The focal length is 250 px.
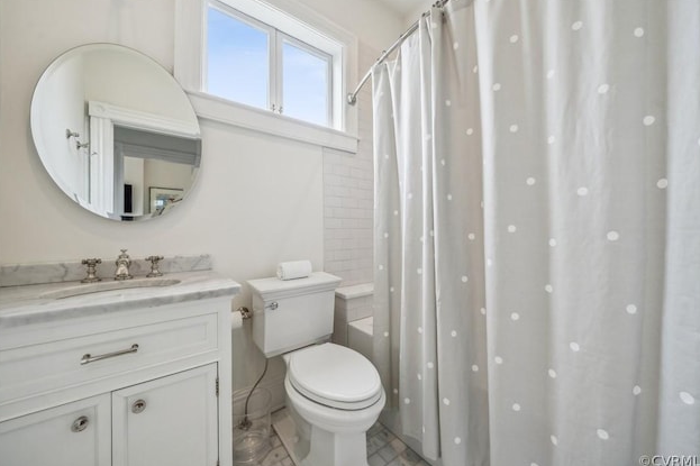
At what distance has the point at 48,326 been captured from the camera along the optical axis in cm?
70

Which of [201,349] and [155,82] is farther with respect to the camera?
[155,82]

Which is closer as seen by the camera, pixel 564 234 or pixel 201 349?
pixel 564 234

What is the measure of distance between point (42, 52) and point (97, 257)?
2.76 feet

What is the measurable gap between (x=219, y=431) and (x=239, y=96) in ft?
5.57

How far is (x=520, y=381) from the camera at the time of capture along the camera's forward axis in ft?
2.68

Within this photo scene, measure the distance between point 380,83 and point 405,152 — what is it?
1.53 ft

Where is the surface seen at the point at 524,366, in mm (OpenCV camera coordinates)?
(562, 430, 809)

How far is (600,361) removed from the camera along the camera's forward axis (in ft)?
2.20

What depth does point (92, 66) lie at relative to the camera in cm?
109

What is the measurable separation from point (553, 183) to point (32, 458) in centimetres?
167

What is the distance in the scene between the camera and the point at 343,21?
1.86 meters

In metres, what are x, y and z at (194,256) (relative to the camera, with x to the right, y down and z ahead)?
(-0.79, 0.12, 1.30)

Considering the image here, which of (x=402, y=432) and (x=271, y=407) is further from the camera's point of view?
(x=271, y=407)

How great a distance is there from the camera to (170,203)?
1255 millimetres

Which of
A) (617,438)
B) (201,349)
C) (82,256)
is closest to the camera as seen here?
(617,438)

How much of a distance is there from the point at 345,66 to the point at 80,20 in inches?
55.8

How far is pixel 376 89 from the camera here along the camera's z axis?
137 cm

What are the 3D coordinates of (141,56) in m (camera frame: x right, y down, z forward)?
(-0.97, -0.82, 1.18)

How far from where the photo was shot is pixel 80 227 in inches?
42.7

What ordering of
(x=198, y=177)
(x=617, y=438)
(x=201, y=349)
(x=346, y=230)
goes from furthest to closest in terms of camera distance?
(x=346, y=230)
(x=198, y=177)
(x=201, y=349)
(x=617, y=438)

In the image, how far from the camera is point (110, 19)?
3.73ft

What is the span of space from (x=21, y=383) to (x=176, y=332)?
13.5 inches
